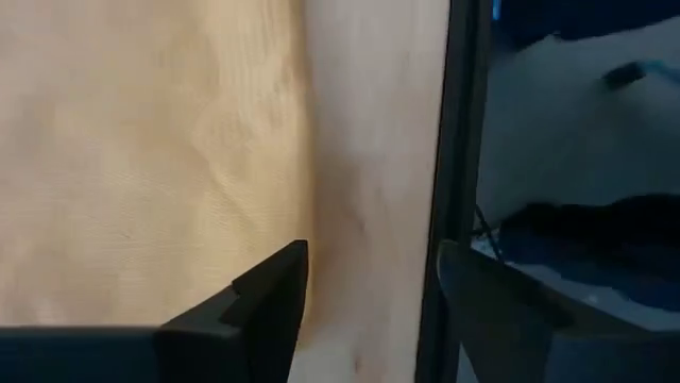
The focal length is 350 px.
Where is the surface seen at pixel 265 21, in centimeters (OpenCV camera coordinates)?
(-3.5, -7.8, 15.5)

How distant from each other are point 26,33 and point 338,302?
0.195 meters

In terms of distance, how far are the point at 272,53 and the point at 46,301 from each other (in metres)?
0.163

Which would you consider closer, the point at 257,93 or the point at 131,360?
the point at 131,360

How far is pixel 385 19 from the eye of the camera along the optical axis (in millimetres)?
158

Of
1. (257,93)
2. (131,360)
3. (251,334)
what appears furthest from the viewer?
(257,93)

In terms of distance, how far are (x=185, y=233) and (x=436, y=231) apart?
0.119 m

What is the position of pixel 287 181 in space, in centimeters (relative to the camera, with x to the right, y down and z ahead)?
(-2.6, -0.6, 15.9)

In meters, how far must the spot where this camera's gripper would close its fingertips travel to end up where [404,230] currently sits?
0.058

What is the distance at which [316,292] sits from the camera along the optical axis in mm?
167

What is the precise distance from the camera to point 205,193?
0.534 feet

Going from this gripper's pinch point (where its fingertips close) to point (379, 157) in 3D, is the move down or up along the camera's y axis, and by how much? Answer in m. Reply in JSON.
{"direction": "up", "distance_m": 0.036}

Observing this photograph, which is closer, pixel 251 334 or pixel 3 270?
pixel 251 334

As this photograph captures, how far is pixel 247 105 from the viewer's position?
0.159 m

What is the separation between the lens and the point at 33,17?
0.529ft

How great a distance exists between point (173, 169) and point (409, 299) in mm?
129

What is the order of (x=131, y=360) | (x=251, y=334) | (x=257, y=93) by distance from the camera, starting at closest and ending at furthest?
1. (x=131, y=360)
2. (x=251, y=334)
3. (x=257, y=93)

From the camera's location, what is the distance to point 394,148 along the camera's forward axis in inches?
6.39

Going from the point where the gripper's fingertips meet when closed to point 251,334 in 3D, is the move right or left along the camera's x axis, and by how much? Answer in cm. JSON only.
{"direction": "left", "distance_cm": 2.6}

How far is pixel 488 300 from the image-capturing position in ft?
0.254

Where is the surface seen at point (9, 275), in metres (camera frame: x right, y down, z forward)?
(-0.163, 0.039, 0.167)

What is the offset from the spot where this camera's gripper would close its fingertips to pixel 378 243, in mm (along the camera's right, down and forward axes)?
(7, 4, 55)

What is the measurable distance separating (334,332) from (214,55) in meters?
0.143

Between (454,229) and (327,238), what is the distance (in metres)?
0.059

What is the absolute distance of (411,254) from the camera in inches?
6.48

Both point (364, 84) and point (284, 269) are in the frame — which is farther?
point (364, 84)

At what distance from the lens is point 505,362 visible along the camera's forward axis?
0.072 metres
